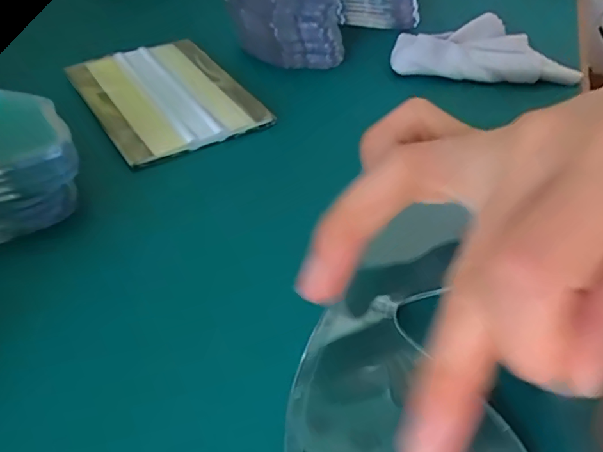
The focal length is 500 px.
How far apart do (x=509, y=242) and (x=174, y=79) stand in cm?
20.7

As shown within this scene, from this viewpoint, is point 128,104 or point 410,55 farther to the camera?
point 410,55

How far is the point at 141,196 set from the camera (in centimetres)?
23.5

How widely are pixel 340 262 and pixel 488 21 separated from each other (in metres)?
0.231

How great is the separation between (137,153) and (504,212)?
0.531 ft

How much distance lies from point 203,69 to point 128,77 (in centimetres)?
4.0

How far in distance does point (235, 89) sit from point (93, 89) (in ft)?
0.240

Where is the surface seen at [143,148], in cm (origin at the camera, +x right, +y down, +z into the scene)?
(-7.2, -3.5, 22.9)

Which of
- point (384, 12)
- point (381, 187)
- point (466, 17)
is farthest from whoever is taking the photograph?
point (466, 17)

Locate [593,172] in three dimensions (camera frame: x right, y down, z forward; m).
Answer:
(0.070, -0.013, 0.121)

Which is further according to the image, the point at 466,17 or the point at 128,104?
the point at 466,17

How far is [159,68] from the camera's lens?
279mm

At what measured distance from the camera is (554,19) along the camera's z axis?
0.503 metres

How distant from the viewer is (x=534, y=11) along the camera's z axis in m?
0.487

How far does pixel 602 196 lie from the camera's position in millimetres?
117

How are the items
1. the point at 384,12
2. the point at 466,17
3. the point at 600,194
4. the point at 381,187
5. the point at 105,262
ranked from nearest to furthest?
the point at 600,194
the point at 381,187
the point at 105,262
the point at 384,12
the point at 466,17

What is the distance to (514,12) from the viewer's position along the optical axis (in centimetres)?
47.2

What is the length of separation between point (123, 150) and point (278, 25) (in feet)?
0.373

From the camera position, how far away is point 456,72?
0.954ft

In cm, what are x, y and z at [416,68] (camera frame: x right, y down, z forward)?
(6.6, -9.1, 29.1)

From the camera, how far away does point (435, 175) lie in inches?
5.81

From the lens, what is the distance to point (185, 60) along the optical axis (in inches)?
11.28

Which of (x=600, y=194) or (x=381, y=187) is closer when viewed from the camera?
(x=600, y=194)
